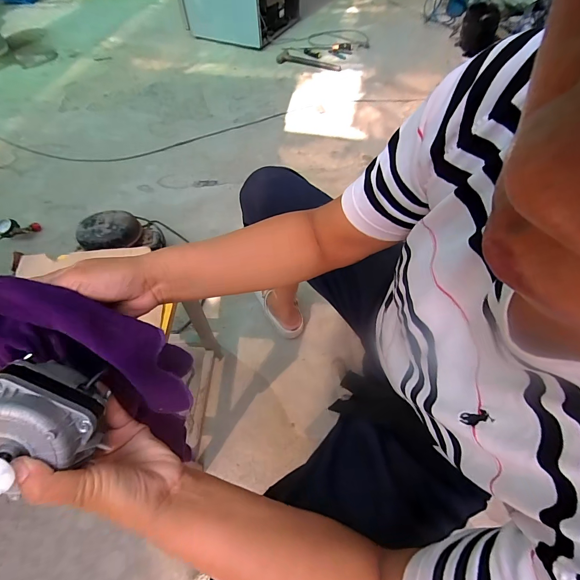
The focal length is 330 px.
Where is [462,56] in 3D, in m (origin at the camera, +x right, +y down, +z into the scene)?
(0.939, -1.274, 1.754)

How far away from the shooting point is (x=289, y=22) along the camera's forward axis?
1.940 meters

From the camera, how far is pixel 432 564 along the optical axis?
9.63 inches

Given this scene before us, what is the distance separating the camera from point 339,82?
162.3cm

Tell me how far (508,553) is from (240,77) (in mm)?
2030

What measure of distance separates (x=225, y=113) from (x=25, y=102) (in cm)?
95.2

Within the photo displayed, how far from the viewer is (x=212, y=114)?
1569 mm

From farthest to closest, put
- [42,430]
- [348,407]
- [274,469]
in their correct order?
[274,469]
[348,407]
[42,430]

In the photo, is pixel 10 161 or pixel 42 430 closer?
pixel 42 430

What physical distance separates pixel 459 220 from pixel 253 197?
0.448 metres

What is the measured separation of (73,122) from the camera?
4.852ft

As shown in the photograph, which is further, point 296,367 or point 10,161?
point 10,161

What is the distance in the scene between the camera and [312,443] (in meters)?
0.821

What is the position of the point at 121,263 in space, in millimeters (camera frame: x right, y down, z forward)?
(-162, -26, 311)

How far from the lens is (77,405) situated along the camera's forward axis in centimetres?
24.9

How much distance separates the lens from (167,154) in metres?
1.393

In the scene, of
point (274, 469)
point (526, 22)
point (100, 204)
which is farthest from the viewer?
point (526, 22)

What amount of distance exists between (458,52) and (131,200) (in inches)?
74.35

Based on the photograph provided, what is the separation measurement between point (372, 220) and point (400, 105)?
57.68 inches

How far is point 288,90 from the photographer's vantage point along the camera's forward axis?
5.475 ft

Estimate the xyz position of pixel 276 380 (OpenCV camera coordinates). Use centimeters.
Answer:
(-3.9, 24.6, 91.0)

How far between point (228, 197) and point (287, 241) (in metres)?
0.985
